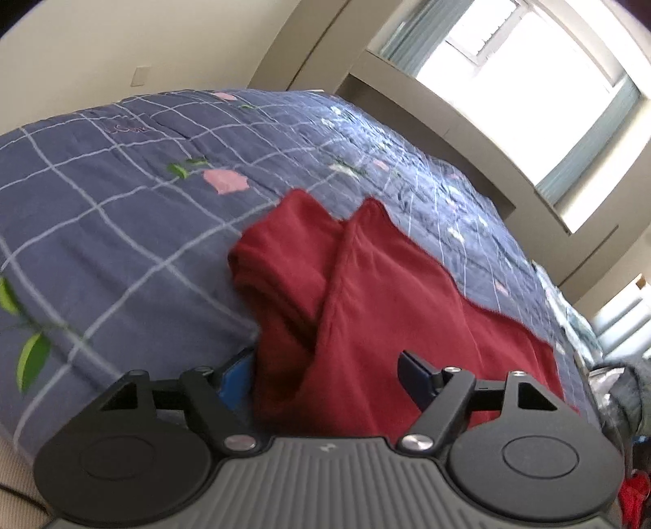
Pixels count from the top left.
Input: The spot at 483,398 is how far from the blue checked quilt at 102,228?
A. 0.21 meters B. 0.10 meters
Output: A
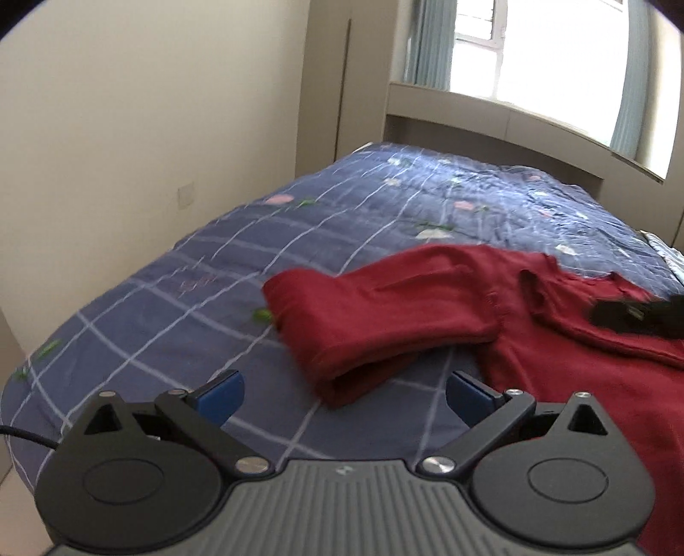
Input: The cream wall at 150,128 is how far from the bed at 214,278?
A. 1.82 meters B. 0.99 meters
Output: B
